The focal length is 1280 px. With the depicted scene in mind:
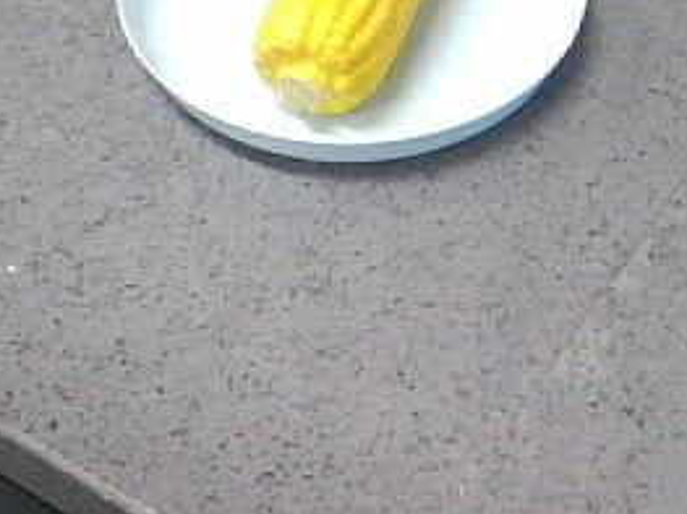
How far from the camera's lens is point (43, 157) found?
484 mm

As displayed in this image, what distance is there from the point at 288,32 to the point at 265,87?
1.54 inches

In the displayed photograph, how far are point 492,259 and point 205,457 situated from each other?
123 millimetres

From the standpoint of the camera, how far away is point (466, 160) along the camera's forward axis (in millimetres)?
477

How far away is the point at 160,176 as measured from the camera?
476 millimetres

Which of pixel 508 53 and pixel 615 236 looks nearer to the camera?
pixel 615 236

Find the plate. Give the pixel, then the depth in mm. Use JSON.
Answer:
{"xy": [508, 6], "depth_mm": 524}

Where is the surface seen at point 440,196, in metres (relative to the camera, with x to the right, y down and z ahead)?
(0.035, -0.022, 0.466)

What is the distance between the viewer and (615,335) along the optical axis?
425mm

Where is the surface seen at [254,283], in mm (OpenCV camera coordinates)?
(-30, 9, 443)

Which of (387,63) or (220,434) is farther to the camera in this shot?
(387,63)

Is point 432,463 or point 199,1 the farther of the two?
point 199,1

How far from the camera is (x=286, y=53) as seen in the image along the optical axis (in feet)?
1.516

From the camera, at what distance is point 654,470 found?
39.2 centimetres

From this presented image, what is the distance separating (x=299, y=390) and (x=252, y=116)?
0.122 m

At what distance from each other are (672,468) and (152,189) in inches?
8.22

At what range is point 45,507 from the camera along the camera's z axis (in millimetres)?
438

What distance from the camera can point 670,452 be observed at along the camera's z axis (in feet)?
1.298
